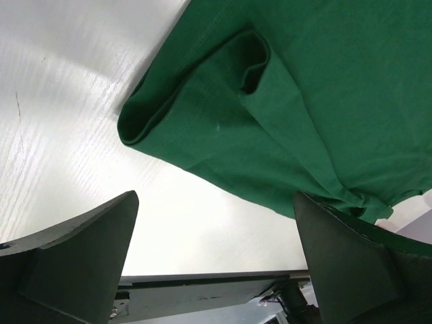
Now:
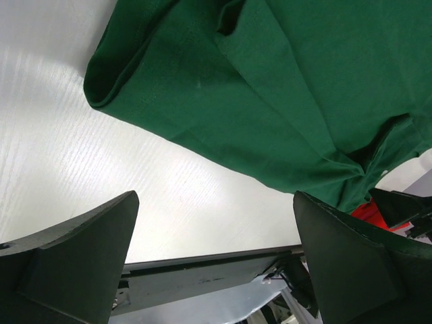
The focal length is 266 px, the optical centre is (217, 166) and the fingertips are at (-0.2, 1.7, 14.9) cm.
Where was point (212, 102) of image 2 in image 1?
[228, 140]
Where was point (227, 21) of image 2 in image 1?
[249, 81]
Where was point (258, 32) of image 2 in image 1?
[274, 86]
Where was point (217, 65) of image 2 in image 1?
[234, 110]
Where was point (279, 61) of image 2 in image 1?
[291, 108]
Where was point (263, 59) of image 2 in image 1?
[277, 106]
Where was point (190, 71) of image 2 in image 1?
[211, 116]
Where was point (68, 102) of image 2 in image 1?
[101, 132]
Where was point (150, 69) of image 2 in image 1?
[176, 116]
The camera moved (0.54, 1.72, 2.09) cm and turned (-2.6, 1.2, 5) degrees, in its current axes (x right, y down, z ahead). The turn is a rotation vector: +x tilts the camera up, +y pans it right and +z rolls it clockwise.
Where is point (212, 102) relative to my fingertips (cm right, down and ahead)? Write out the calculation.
In image 1: (228, 140)
Lens distortion: small
With the camera's turn undone = (228, 140) rotated by (2.6, -1.2, -5) degrees = (220, 127)
Shift in y = 127 − 102 = 25 px
Pixels from centre = 127 − 166 = -39 px
Depth = (focal length × move down − pixels from centre × move ahead) / shift = (266 × 1.72 − (-39) × 2.09) / 25 = (457.52 − (-81.51)) / 25 = 539.03 / 25 = 21.6 cm
Right of the camera = (x − centre x) × depth / focal length = (212 − 217) × 21.6 / 266 = -0.4 cm
Down from the camera = (y − centre y) × depth / focal length = (102 − 166) × 21.6 / 266 = -5.2 cm
From the fingertips = (right, down, depth) − fingertips = (-0.4, -5.2, 21.6) − (-0.2, 1.7, 14.9) = (-0.2, -6.9, 6.7) cm
Between the fingers? no
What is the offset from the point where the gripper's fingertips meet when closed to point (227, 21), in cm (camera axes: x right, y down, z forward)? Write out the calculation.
In image 1: (249, 81)
Lens distortion: small
With the camera's turn undone = (249, 81) rotated by (2.6, -1.2, -5) degrees = (236, 65)
Shift in y = 65 − 21 = 44 px
Pixels from centre = 65 − 166 = -101 px
Depth = (focal length × move down − pixels from centre × move ahead) / shift = (266 × 1.72 − (-101) × 2.09) / 44 = (457.52 − (-211.09)) / 44 = 668.61 / 44 = 15.2 cm
Right of the camera = (x − centre x) × depth / focal length = (227 − 217) × 15.2 / 266 = 0.6 cm
Down from the camera = (y − centre y) × depth / focal length = (21 − 166) × 15.2 / 266 = -8.3 cm
From the fingertips = (right, down, depth) − fingertips = (0.6, -8.3, 15.2) − (-0.2, 1.7, 14.9) = (0.8, -10.0, 0.3) cm
Between the fingers? no
